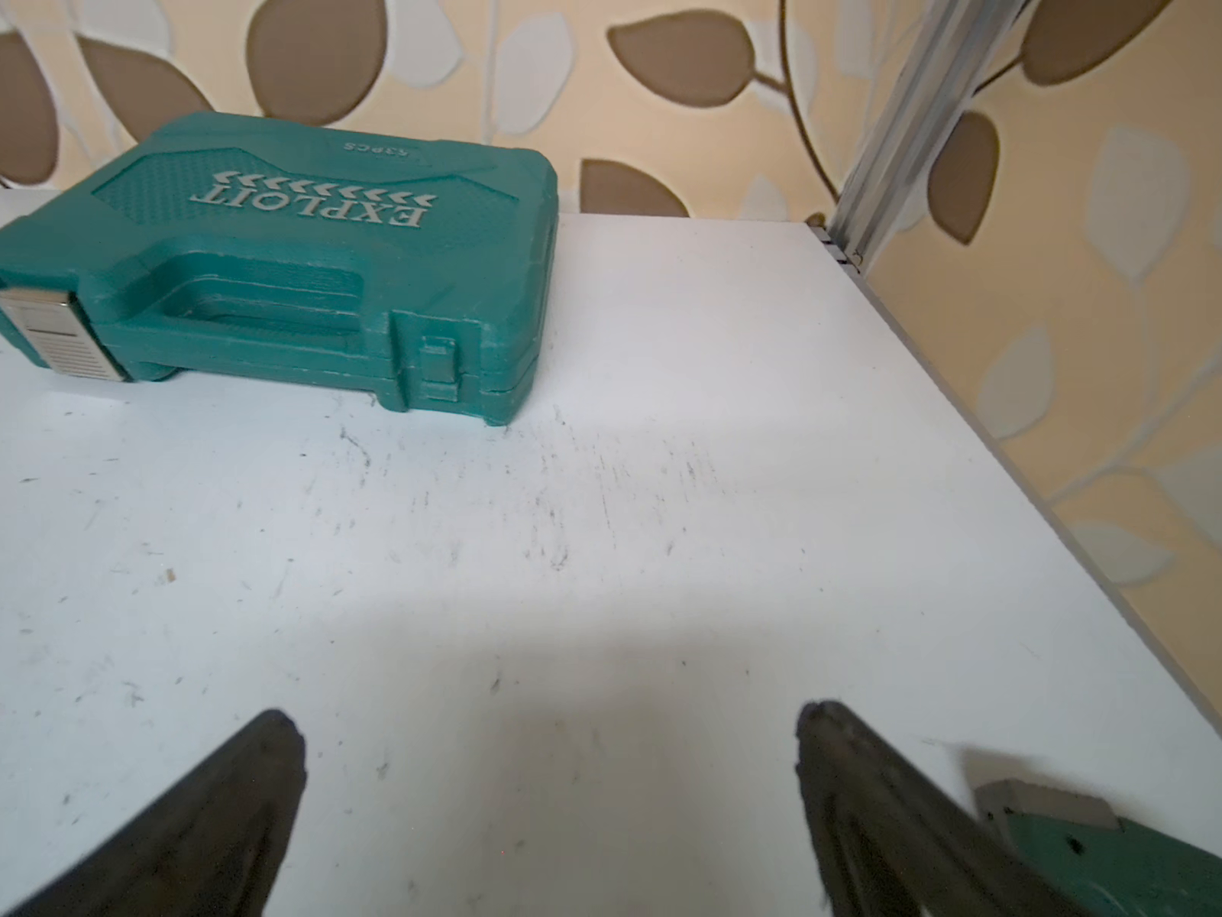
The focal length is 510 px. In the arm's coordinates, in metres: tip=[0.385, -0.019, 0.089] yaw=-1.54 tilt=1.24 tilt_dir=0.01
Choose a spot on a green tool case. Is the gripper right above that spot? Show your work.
Green tool case: pixel (273, 250)
Where the gripper would land: (540, 837)
Error right in the image: about -0.133 m
Error up in the image: about 0.200 m
Image right, in the arm's axes = (cos(yaw), sin(yaw)) = (cos(-1.54), sin(-1.54)) = (0.031, -1.000)
Image up, in the arm's axes = (-sin(yaw), cos(yaw)) = (1.000, 0.031)
Move = error right * image right + error up * image up = -0.133 * (0.031, -1.000) + 0.200 * (1.000, 0.031) = (0.196, 0.139) m
Goal = tip + move = (0.385, -0.019) + (0.196, 0.139) = (0.581, 0.120) m
Length of the move = sqrt(0.196^2 + 0.139^2) = 0.240 m
Lined up (within 0.02 m)? 0.240 >= 0.02, so no
